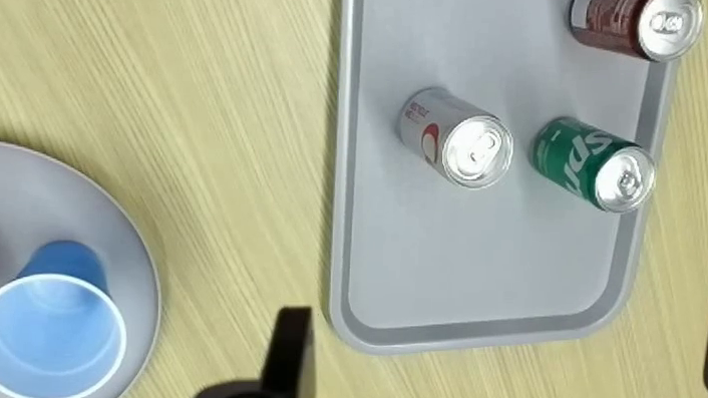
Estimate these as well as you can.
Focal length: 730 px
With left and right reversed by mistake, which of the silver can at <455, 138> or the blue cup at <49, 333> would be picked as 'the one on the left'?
The silver can

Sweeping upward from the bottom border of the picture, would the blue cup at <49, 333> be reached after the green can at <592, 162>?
No

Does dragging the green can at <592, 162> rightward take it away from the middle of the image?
Yes

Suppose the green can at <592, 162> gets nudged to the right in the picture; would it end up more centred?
No

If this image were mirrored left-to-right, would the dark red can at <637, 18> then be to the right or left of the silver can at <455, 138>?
Left

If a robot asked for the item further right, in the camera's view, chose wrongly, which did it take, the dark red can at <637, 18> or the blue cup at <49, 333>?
The blue cup

